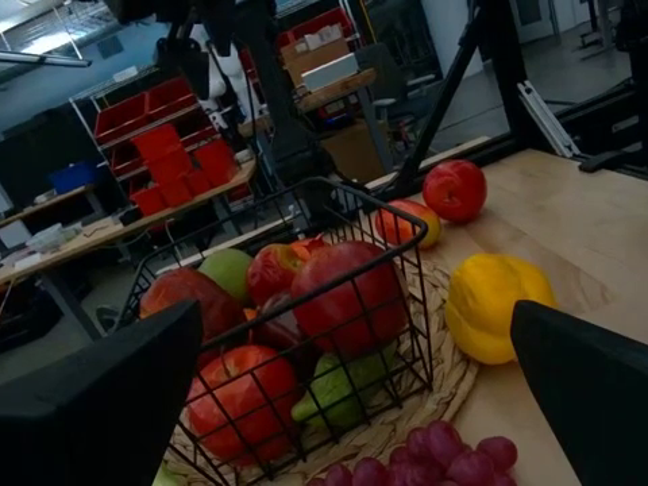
(1) left/right + up/down from the gripper axis to the basket at 407,373
(Unit: meters) Use signs: + is right and down.
Solution: [+0.051, +0.153]
(2) What is the depth value of the dark-red fruit at 500,450 (meters)?
Solution: 0.233
(3) Relative to the hand, does the dark-red fruit at 500,450 fall on the left or right?
Solution: right
(4) Estimate how much forward motion is left before the fingertips come level with the basket at 407,373. (Unit: meters)
Solution: 0.190
